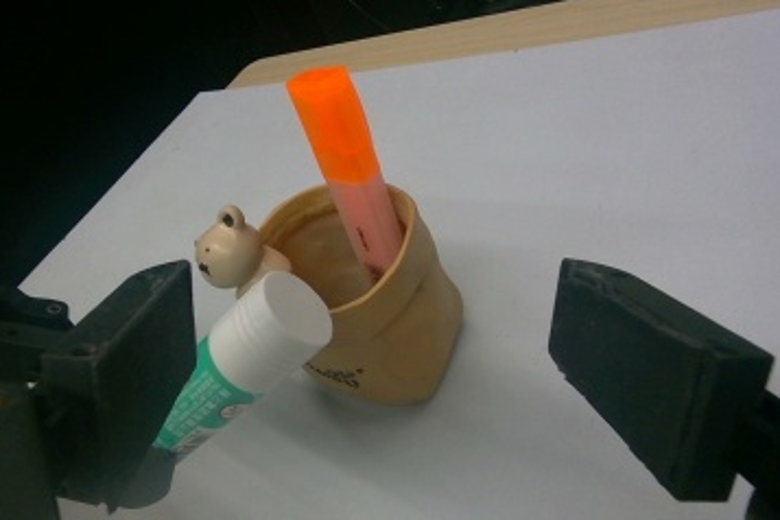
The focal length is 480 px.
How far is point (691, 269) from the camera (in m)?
0.188
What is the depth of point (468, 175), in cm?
28.1
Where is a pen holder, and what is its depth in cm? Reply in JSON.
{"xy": [383, 361], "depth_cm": 17.7}
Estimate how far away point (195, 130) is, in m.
0.523
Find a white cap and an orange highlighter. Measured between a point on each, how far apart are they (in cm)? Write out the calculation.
White cap: pixel (274, 331), depth ~ 12.0 cm
Orange highlighter: pixel (322, 90), depth ~ 15.6 cm
Gap in the image plane ~ 7.4 cm
Depth gap = 15.6 - 12.0 = 3.6 cm
Distance = sqrt(gap in the image plane**2 + depth gap**2) = sqrt(7.4**2 + 3.6**2) = 8.2 cm
